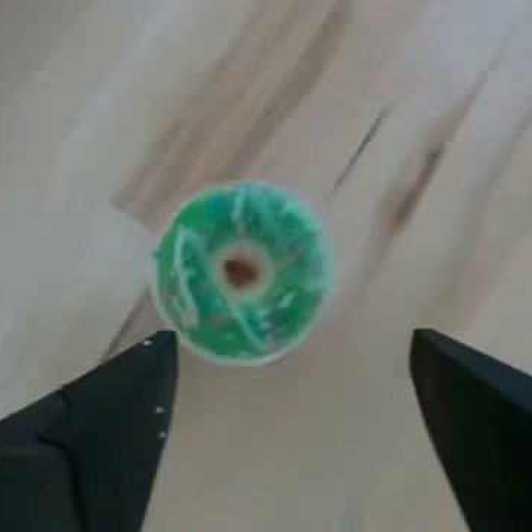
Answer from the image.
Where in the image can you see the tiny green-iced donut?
<240, 272>
